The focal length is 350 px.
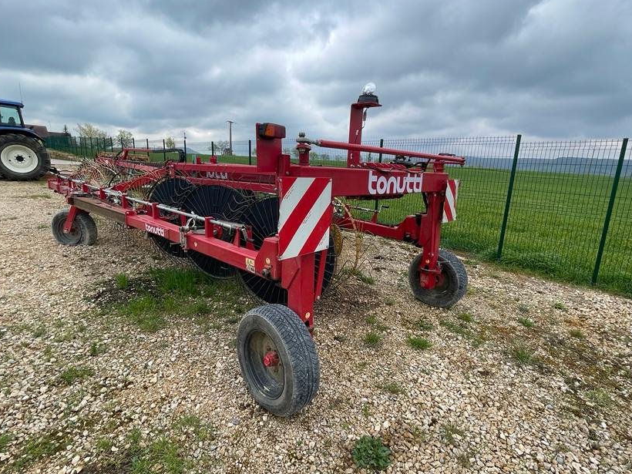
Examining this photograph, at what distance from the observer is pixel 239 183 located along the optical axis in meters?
3.61

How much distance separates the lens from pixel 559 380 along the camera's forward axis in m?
2.64

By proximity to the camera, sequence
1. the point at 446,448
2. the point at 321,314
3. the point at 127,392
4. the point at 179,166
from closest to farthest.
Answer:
the point at 446,448 < the point at 127,392 < the point at 321,314 < the point at 179,166

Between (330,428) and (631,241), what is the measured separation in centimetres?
758

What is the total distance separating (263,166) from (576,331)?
339cm

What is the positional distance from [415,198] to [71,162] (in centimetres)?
2104

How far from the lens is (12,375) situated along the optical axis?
2.49 metres

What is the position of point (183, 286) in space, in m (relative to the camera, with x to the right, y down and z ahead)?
(-1.44, 0.54, 3.88)

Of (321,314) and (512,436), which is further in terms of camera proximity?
(321,314)

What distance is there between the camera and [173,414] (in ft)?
7.23

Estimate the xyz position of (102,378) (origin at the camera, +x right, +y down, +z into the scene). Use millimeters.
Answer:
(-1497, 994, 2492)

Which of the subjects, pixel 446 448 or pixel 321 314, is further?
pixel 321 314

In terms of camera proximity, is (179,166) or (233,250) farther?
(179,166)

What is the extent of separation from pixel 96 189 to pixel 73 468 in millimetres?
3390

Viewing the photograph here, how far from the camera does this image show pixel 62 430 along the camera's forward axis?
6.78 ft

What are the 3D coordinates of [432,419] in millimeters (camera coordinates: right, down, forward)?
(739, 1155, 2209)

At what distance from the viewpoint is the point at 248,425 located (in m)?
2.14

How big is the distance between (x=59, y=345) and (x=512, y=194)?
249 inches

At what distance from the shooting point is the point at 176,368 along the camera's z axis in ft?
8.64

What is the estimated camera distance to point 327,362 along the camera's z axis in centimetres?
274

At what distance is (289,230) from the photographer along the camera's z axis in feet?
6.74

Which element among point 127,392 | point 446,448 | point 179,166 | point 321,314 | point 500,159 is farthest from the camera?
point 500,159

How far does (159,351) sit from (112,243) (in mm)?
3232
